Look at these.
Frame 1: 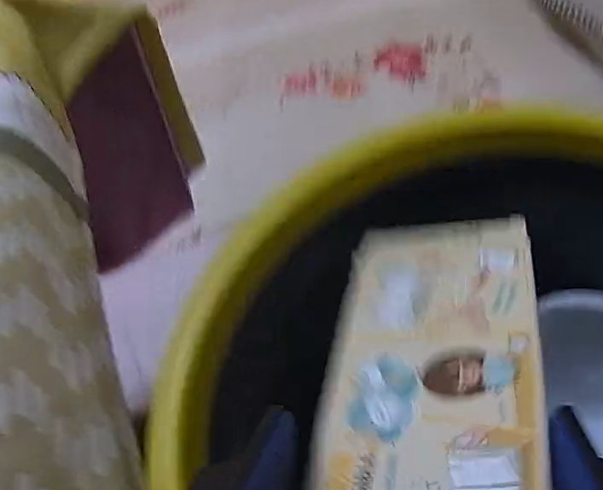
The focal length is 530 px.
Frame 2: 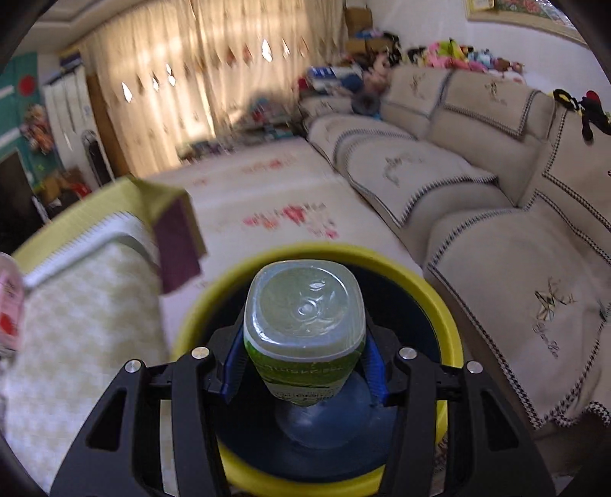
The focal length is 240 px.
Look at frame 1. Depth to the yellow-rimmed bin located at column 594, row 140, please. 0.174 m
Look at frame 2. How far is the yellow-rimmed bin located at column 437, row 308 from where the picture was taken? 0.176 m
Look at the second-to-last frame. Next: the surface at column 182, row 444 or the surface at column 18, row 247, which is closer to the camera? the surface at column 182, row 444
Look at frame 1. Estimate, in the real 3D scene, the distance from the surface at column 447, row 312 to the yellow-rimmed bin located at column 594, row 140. 0.100 m
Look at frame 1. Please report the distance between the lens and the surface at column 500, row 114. 0.187 m
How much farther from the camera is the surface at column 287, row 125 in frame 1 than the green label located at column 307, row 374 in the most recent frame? 0.909 m
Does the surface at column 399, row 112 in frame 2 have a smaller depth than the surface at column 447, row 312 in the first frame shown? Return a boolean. false
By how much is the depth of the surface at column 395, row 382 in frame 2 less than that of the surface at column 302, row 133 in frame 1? 0.904 m
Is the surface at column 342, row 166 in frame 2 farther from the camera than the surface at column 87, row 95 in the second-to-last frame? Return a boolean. true
